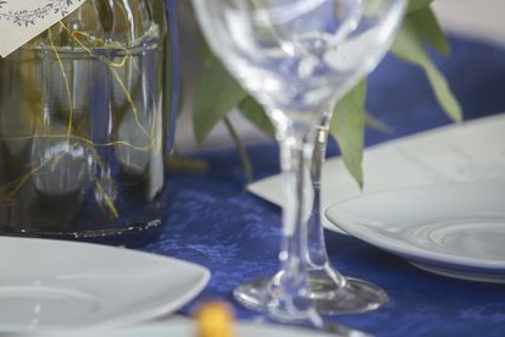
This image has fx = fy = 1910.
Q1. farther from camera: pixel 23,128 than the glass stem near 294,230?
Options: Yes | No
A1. Yes

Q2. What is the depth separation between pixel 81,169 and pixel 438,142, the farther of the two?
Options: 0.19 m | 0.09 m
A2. 0.19 m

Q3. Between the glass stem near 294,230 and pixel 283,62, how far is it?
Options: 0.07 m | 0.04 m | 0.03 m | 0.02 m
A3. 0.07 m

